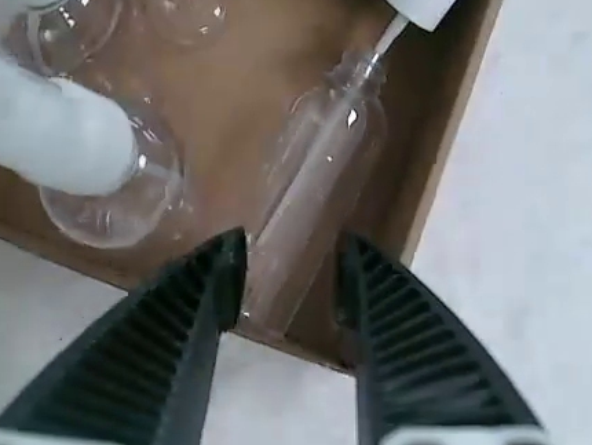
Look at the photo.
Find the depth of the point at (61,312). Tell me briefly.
Along the camera's viewing axis, the point at (61,312) is 25.0 cm out.

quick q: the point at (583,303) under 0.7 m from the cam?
Yes

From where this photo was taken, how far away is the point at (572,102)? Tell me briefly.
From where the picture was taken, the point at (572,102) is about 28.3 cm away.

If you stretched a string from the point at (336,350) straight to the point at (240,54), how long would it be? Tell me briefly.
The distance of the point at (336,350) from the point at (240,54) is about 13.2 cm.

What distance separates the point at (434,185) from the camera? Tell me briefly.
From the viewpoint of this photo, the point at (434,185) is 20.6 cm away.

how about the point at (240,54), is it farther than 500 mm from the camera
No

